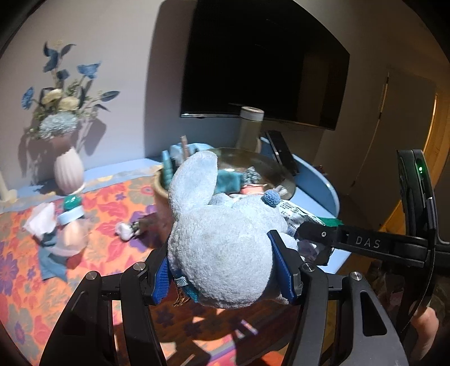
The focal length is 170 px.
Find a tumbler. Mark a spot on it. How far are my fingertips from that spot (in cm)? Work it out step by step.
Where the fingertips would meet: pixel (222, 233), depth ≈ 13.1 cm
Tumbler: pixel (250, 127), depth ≈ 49.2 cm
Forward = object depth - fingertip depth = 49.2 - 13.1 = 36.1 cm
Right of the fingertips ≈ 8.2 cm
Down from the fingertips ≈ -21.7 cm
Straight-line distance = √(forward² + right² + down²) = √(36.1² + 8.2² + (-21.7)²) = 42.9 cm
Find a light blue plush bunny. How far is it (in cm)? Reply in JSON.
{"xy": [222, 248], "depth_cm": 7.9}
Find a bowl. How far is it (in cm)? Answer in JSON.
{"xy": [270, 166], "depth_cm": 50.8}
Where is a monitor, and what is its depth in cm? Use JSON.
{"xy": [261, 62], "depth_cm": 44.1}
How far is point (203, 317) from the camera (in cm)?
19.1
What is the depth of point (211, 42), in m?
0.34
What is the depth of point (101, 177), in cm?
42.0
